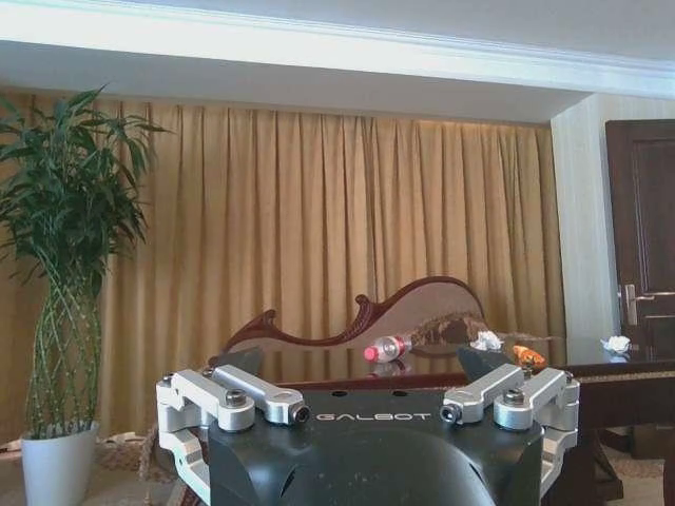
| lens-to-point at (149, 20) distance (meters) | 2.2 |
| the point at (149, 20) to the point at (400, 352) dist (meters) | 2.2 |
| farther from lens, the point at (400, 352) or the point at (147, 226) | point at (147, 226) |
